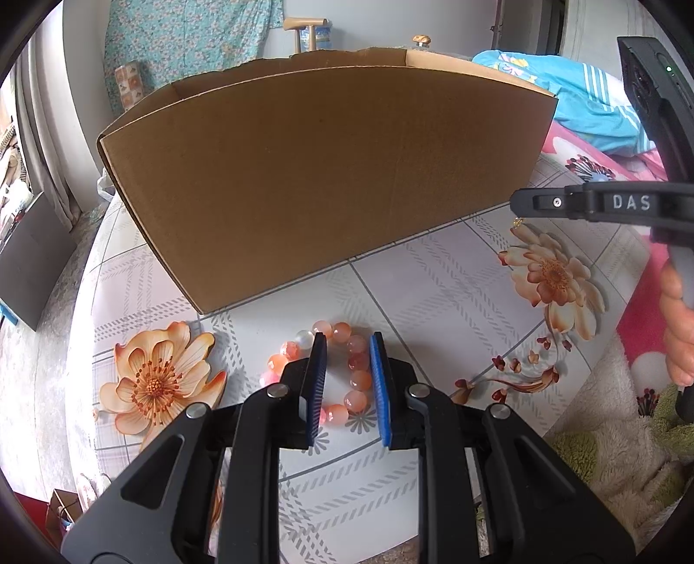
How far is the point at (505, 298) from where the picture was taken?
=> 14.9 cm
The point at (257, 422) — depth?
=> 6.2 cm
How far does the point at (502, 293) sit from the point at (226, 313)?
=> 17.1 cm
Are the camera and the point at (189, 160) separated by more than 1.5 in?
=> yes
